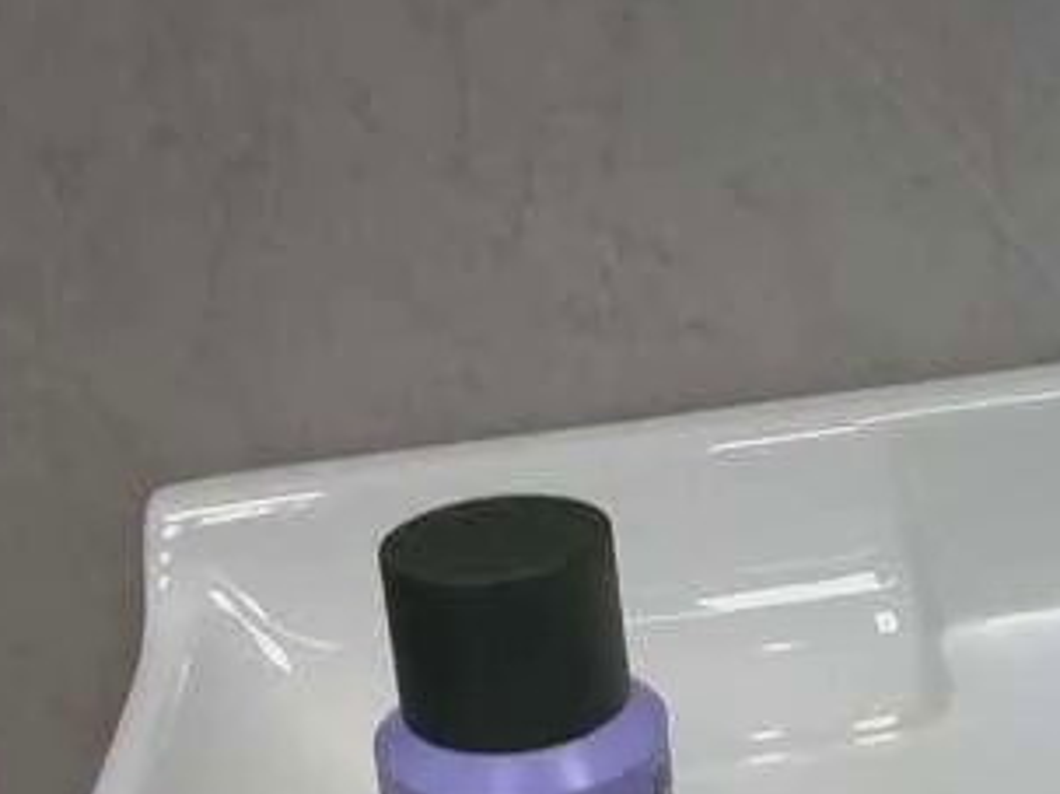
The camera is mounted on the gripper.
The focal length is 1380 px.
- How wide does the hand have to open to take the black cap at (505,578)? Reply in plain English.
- For the black cap at (505,578), the width is 1.2 in.
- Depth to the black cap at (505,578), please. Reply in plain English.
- The estimated depth of the black cap at (505,578) from the camera is 7.3 in.
